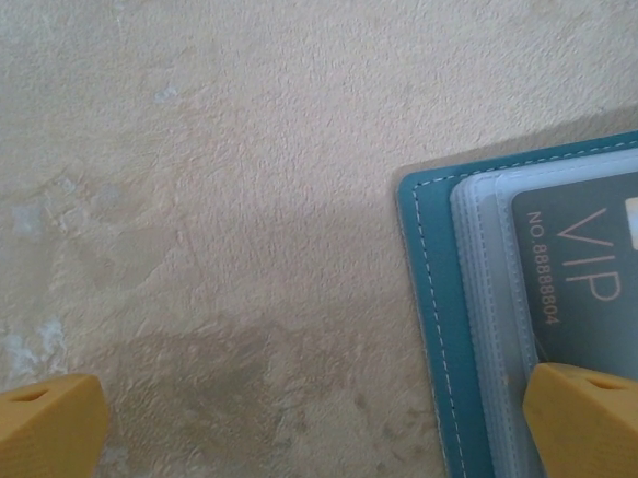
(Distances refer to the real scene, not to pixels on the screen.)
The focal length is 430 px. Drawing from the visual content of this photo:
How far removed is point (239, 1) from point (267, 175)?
0.143 ft

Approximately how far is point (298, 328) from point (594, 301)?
6.7 centimetres

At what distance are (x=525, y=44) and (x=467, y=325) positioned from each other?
0.07 m

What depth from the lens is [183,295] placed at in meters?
0.10

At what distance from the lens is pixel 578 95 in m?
0.11

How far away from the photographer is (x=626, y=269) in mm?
94

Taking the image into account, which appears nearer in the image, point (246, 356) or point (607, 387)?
point (607, 387)

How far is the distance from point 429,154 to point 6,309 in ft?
0.35

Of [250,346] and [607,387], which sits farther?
[250,346]

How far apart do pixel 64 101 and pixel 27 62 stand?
0.01 m

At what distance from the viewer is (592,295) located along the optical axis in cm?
9.5

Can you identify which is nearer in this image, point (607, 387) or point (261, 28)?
point (607, 387)

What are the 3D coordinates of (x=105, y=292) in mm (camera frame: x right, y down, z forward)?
(-51, 13, 100)

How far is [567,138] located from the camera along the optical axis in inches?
4.23

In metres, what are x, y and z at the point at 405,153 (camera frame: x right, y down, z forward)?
(0.021, -0.021, 0.105)

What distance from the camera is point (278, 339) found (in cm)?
10.3

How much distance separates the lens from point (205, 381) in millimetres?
101

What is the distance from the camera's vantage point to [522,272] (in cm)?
9.6

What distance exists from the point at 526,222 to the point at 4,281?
0.12 meters

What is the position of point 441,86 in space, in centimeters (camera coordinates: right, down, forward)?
(3.0, -3.8, 10.5)

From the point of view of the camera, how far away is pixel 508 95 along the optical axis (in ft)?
0.35
